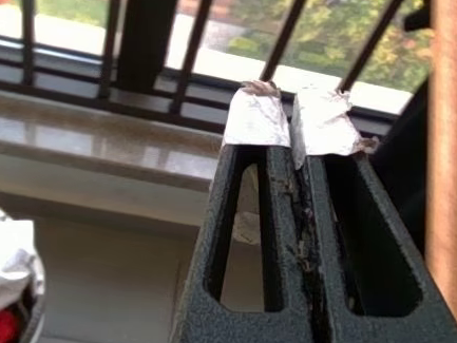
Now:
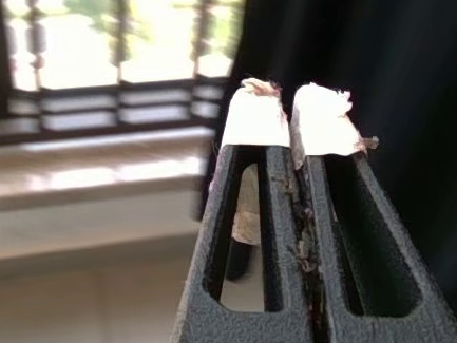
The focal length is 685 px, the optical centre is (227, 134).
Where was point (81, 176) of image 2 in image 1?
[195, 163]
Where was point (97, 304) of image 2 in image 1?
[174, 275]
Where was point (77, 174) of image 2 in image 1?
[192, 160]
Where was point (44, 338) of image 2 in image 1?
[120, 291]
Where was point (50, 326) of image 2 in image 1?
[127, 282]
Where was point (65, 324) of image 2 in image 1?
[142, 285]
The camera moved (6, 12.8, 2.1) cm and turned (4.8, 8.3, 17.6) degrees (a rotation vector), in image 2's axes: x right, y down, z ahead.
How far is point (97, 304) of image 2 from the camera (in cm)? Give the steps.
In image 1: (174, 275)
Lens distortion: small
With the camera's turn undone = (174, 275) rotated by (-4.8, -8.3, -17.6) degrees = (128, 364)
Parallax in y = 364 - 304 = 60 px
Pixels from centre = 364 - 134 = 230 px
Depth = (focal length · move down - pixels from centre · move ahead) / parallax = (685 · 12.8 - 230 · 2.1) / 60 = (8768 - 483) / 60 = 8285 / 60 = 138.1 cm
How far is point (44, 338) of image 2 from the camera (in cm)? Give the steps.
In image 1: (120, 291)
Lens distortion: small
With the camera's turn undone = (120, 291) rotated by (-4.8, -8.3, -17.6) degrees = (78, 400)
Parallax in y = 400 - 338 = 62 px
Pixels from centre = 400 - 134 = 266 px
Depth = (focal length · move down - pixels from centre · move ahead) / parallax = (685 · 12.8 - 266 · 2.1) / 62 = (8768 - 558.6) / 62 = 8209.4 / 62 = 132.4 cm
